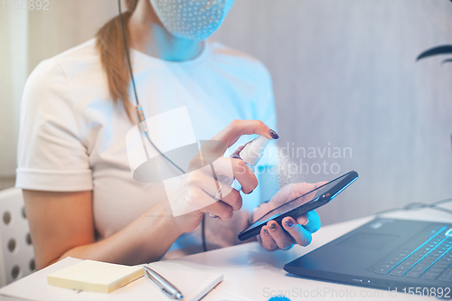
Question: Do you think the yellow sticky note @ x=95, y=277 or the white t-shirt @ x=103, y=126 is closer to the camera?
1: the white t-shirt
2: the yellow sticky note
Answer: 2

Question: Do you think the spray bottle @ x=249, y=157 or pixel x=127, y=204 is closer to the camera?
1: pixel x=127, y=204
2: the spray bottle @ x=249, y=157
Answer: 2

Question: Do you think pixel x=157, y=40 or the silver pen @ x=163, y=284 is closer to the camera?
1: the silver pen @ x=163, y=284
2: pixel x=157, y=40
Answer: 1

